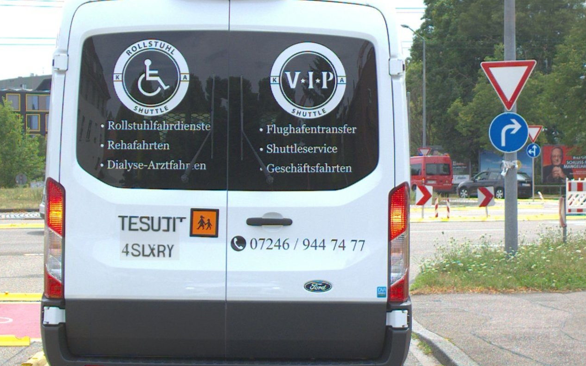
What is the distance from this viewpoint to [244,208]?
26.1ft

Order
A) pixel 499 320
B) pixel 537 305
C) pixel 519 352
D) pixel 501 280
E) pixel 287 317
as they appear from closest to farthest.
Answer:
1. pixel 287 317
2. pixel 519 352
3. pixel 499 320
4. pixel 537 305
5. pixel 501 280

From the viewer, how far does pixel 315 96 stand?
321 inches

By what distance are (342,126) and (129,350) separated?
1583 millimetres

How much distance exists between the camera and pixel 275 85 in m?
7.98

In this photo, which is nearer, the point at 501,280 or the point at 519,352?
the point at 519,352

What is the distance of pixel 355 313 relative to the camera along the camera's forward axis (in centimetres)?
797

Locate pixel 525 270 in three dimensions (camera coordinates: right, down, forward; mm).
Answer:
(3071, 1152, 21007)

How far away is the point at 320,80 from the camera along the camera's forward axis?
806cm

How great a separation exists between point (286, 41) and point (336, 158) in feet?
2.11

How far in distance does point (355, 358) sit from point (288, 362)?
1.12 ft

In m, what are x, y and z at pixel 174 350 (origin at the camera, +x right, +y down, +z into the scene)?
(-0.61, 0.85, 8.11)

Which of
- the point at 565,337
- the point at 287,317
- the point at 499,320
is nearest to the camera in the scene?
the point at 287,317

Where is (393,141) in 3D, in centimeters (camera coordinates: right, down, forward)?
(50, -21, 795)

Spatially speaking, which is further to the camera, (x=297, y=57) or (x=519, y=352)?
(x=519, y=352)

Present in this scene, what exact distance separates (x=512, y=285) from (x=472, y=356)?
7799mm

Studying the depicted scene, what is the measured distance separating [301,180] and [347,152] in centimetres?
28

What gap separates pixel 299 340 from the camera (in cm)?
796

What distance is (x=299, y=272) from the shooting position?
26.1 feet

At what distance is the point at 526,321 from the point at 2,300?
5.94m

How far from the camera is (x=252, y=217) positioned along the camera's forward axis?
26.2 feet

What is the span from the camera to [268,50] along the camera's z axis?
8.05 m

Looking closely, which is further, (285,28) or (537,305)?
(537,305)
